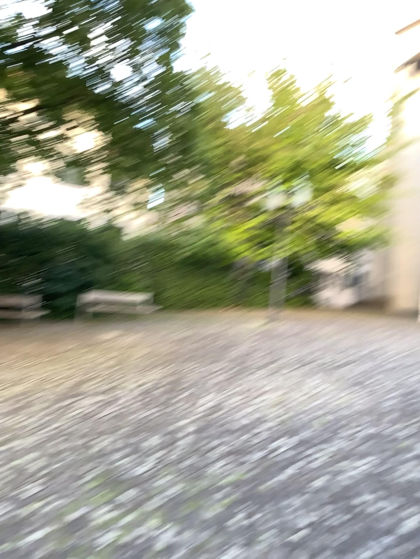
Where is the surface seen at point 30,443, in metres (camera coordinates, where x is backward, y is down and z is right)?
(-3.55, 1.30, -1.37)

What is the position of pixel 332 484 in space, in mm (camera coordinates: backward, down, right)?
(-2906, 1325, 772)

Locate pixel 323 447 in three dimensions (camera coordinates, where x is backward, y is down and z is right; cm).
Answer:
(-354, 133, 87)

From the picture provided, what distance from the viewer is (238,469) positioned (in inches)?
123

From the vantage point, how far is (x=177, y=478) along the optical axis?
297 centimetres

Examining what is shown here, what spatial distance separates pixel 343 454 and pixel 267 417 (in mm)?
965

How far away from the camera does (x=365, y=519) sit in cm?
250

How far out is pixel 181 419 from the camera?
4.18 metres

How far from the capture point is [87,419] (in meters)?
4.13

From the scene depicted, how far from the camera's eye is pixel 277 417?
4270 mm

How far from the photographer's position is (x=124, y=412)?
434cm

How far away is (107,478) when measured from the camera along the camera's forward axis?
117 inches

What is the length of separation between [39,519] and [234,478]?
1.18m

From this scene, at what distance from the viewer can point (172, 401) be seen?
4715mm
